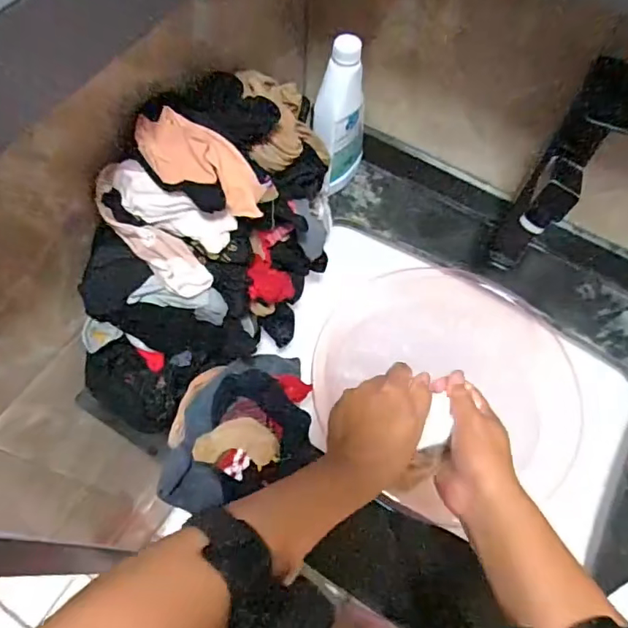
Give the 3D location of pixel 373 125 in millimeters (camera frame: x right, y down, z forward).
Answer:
(83, -262, 704)

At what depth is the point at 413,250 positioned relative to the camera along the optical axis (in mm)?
696

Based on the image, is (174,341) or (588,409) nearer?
(174,341)

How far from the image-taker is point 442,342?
2.247 feet

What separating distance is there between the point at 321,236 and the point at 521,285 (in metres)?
0.279

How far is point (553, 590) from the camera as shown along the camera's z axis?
13.49 inches

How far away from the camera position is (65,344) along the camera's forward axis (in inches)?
21.43

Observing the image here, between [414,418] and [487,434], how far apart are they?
0.062 meters

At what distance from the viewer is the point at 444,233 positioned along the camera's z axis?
27.71 inches

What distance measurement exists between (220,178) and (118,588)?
1.031 ft

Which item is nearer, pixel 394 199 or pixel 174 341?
pixel 174 341

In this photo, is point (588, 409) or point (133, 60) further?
point (588, 409)

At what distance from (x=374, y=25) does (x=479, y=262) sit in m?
0.326

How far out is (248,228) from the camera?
51.7cm

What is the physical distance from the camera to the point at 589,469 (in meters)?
0.588

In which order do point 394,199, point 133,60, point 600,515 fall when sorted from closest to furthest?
point 133,60
point 600,515
point 394,199

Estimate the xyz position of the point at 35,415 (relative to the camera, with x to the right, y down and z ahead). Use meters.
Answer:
(-0.312, 0.113, 0.568)

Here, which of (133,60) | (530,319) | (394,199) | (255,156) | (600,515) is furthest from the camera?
(394,199)

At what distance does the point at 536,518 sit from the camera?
37.7 cm

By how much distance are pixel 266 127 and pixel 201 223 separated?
0.129 m

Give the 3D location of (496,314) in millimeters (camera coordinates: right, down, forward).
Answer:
(243, 0, 674)

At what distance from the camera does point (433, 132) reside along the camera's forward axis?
67.2cm

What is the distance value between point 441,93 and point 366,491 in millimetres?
488
